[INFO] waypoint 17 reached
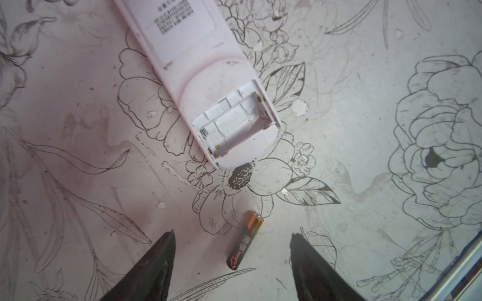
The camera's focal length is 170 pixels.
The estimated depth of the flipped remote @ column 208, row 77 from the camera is 10.8 cm.
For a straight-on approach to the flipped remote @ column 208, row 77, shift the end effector 1.3 cm left and 7.6 cm up.
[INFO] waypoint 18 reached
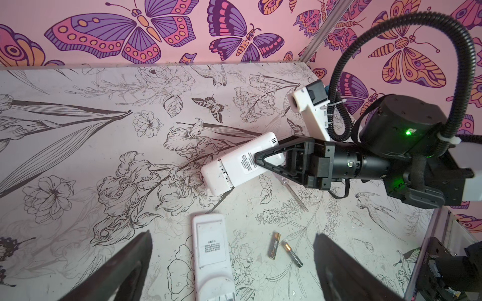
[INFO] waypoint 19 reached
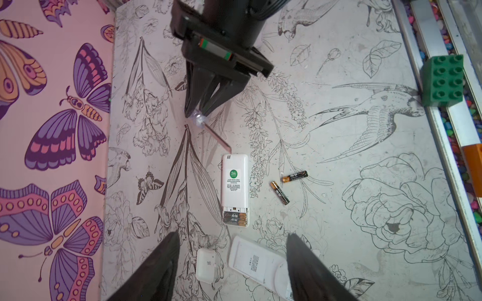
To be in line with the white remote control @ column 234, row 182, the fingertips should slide 1.0 cm right.
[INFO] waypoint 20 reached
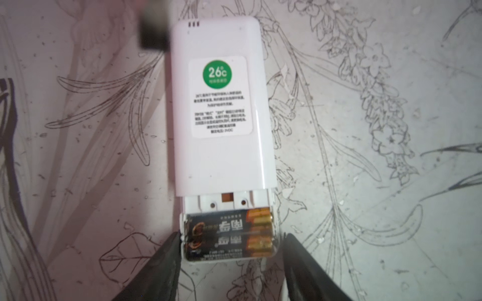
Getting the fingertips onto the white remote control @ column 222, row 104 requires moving 0.4 cm left, 6.6 cm up and 3.0 cm forward.
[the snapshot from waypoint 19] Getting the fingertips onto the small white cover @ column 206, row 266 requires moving 4.7 cm left, 26.4 cm down and 14.2 cm forward.
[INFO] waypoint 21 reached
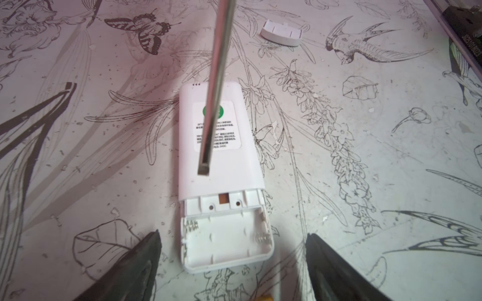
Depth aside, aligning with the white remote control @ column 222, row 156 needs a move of 0.5 cm left and 3.2 cm up.
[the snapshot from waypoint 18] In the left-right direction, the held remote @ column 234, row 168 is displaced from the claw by 0.8 cm right.
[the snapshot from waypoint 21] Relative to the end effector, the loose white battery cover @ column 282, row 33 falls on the right.
